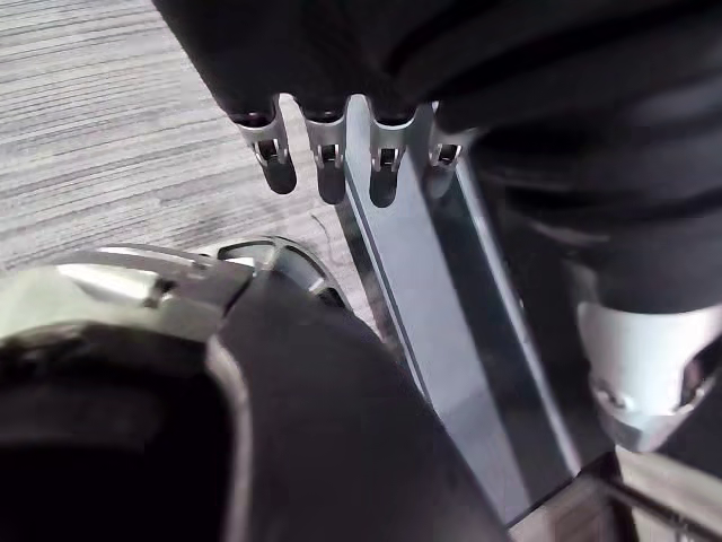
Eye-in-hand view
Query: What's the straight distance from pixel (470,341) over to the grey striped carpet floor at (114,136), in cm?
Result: roughly 59.0cm
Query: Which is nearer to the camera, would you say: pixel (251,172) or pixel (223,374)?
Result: pixel (223,374)
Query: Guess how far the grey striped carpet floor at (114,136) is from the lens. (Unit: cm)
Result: roughly 47.8cm
